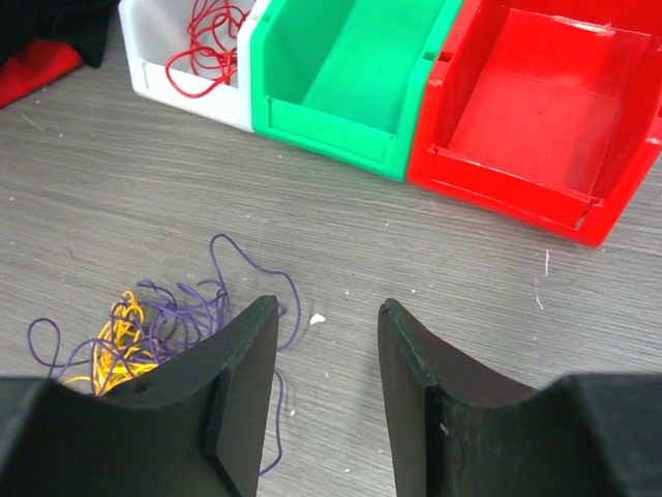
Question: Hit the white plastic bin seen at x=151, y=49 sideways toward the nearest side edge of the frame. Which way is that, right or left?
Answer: Left

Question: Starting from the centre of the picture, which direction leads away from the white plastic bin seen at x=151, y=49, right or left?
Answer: Right

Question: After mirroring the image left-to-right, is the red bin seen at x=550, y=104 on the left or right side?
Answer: Left

